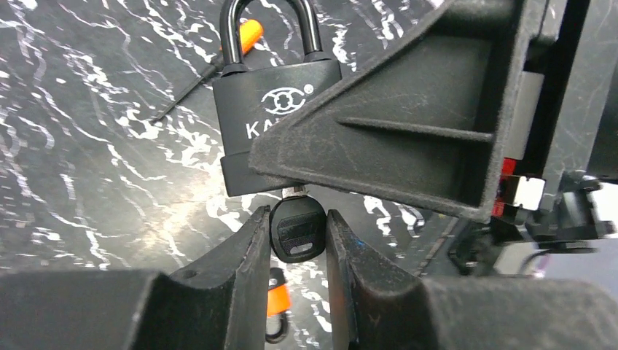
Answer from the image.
1. If objects in the photo were listed from top to bottom, which of the shackle seen at 232,58 or the key seen at 296,214 would come later?
The key
2. A caption banner slides in from one edge of the photo. From which edge, bottom or top, must it come to cover the shackle seen at 232,58 before the key seen at 296,214?
Top
